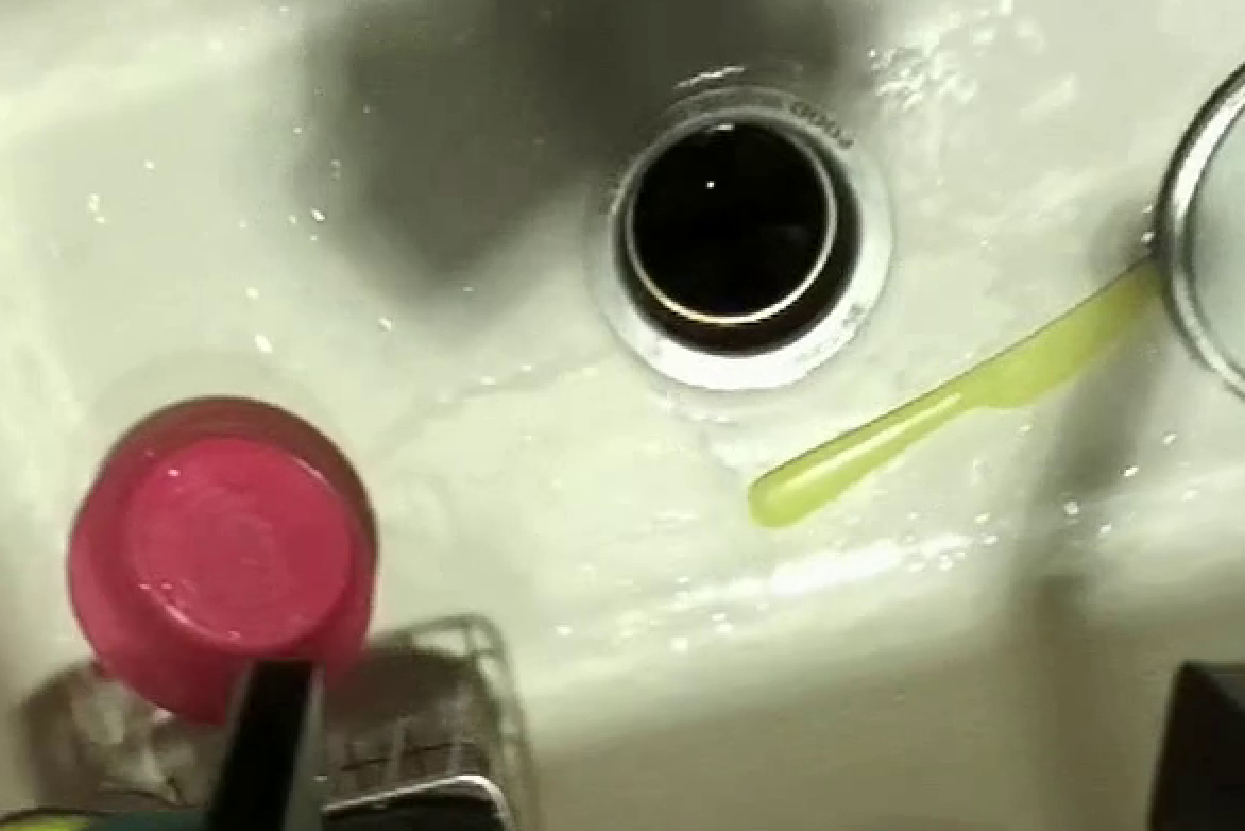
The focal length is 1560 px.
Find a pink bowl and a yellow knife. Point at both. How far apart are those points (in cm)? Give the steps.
Pink bowl: pixel (239, 532), depth ≈ 62.0 cm
Yellow knife: pixel (963, 396), depth ≈ 59.3 cm
Difference across the image ≈ 28.4 cm
Depth difference = 62.0 − 59.3 = 2.7 cm
Distance = √(difference across the image² + depth difference²) = √(28.4² + 2.7²) = 28.5 cm
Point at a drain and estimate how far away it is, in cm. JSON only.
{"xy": [736, 226], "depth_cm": 58.3}
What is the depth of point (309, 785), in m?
0.149
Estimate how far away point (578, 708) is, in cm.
64.3
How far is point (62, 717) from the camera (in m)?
0.630
